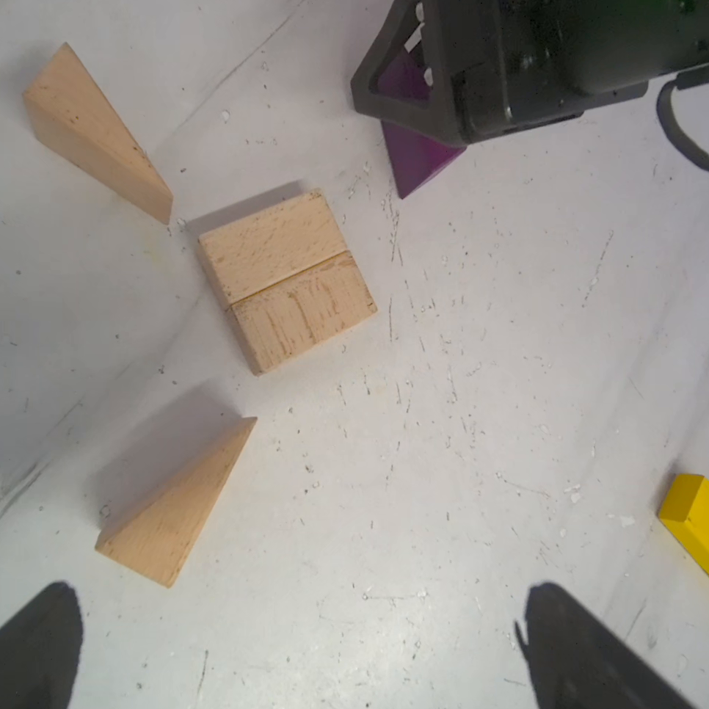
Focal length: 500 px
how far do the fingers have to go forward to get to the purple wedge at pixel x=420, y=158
Roughly 18.5 centimetres.
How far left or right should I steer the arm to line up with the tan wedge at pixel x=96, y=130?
Approximately 7.7 centimetres left.
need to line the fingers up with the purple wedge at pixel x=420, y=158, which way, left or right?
The answer is right.
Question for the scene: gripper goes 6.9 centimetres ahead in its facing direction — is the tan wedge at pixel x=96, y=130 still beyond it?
Yes.
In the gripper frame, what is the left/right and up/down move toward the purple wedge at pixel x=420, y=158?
Move the gripper 5.3 centimetres right and 5.1 centimetres up.
